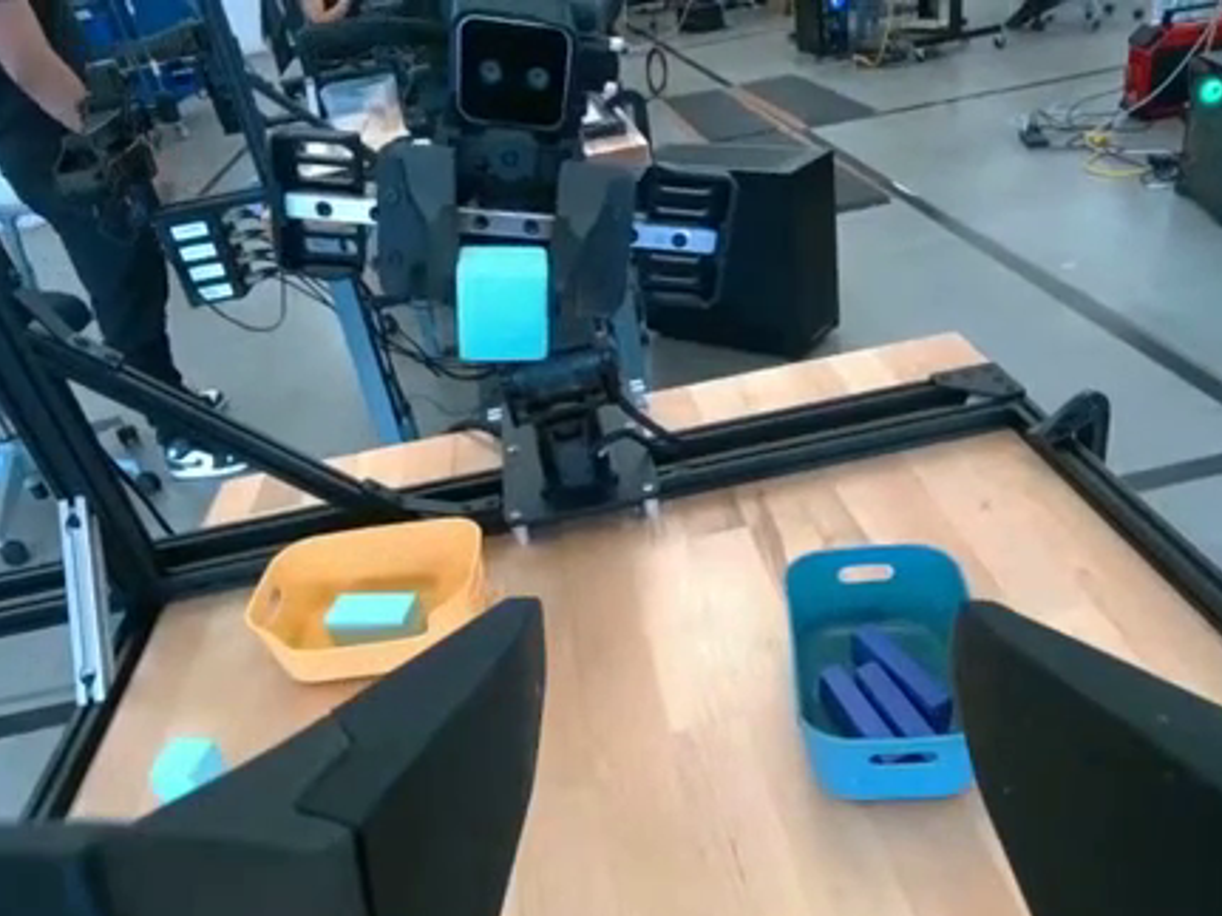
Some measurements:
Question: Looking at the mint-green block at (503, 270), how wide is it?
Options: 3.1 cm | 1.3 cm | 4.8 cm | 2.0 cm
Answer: 3.1 cm

